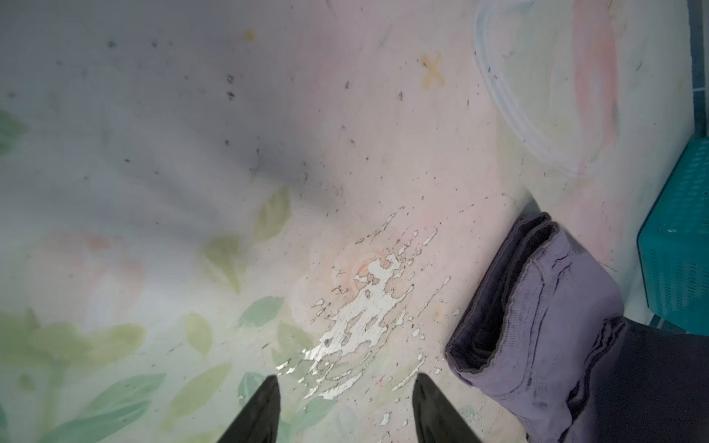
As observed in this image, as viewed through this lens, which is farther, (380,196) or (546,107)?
(546,107)

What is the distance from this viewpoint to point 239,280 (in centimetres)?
13.5

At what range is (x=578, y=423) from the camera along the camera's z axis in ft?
1.15

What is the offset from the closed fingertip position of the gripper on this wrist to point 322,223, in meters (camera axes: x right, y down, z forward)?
(-0.014, -0.059, 0.056)

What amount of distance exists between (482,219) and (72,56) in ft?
0.85

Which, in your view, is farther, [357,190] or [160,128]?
[357,190]

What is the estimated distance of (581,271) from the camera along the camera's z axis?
0.877 ft

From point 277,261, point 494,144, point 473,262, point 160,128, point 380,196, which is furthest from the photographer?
point 473,262

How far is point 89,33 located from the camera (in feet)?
0.29

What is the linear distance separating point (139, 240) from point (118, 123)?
4.5 centimetres

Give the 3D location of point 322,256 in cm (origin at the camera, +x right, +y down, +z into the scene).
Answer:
(-1.5, 1.1, 15.5)

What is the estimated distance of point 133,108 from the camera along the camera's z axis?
10.0cm

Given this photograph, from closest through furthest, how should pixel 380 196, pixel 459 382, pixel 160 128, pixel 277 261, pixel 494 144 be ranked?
1. pixel 160 128
2. pixel 277 261
3. pixel 380 196
4. pixel 494 144
5. pixel 459 382

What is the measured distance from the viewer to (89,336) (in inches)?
4.36

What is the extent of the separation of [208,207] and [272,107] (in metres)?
0.06

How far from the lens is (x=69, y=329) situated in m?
0.11

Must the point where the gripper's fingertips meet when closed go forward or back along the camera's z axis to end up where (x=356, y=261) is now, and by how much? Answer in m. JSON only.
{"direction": "forward", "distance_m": 0.074}

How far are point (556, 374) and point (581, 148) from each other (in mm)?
246

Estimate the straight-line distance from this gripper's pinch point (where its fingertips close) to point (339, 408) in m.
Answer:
0.12

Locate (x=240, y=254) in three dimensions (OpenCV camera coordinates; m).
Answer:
(-0.057, 0.009, 0.132)

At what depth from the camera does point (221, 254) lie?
12.8cm

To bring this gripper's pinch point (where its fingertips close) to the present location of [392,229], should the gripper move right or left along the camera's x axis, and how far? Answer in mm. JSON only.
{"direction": "right", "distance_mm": 33}

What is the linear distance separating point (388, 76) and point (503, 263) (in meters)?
0.19

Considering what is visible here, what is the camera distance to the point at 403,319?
0.667 ft

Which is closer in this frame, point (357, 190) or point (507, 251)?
point (357, 190)

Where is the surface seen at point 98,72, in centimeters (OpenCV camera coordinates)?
(-9.3, -5.8, 9.3)

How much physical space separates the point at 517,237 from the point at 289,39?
24.3 cm
